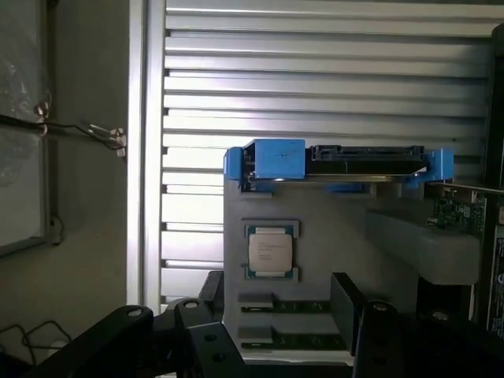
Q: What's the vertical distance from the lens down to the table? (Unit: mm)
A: 322
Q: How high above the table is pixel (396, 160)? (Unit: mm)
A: 155
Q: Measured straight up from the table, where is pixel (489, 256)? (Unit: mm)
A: 18
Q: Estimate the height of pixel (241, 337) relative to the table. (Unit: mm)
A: 24
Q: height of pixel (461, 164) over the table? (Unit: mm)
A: 0
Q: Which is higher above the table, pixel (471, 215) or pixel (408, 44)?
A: pixel (471, 215)
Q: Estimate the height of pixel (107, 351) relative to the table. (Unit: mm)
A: 247
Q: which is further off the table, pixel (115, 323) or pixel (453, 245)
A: pixel (115, 323)
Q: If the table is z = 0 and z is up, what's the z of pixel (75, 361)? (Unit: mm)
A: 254
